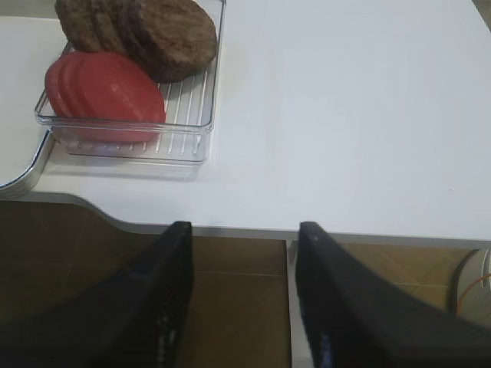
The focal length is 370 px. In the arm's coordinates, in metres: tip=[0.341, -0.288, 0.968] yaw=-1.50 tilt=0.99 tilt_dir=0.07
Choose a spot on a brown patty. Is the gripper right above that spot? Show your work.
Brown patty: pixel (74, 13)
Spot straight below the gripper: (245, 344)
Gap right in the picture ≈ -0.150 m
Gap up in the picture ≈ 0.255 m
Picture right, in the arm's axes = (cos(yaw), sin(yaw)) = (cos(-1.50), sin(-1.50)) = (0.071, -0.997)
Picture up, in the arm's axes = (-sin(yaw), cos(yaw)) = (0.997, 0.071)
Move = gap right · picture right + gap up · picture up = -0.150 · (0.071, -0.997) + 0.255 · (0.997, 0.071) = (0.244, 0.168) m
Target = tip + move = (0.341, -0.288) + (0.244, 0.168) = (0.585, -0.120) m
Distance to move = √(0.244² + 0.168²) = 0.296 m
Lined up (within 0.02 m)? 0.296 ≥ 0.02, so no
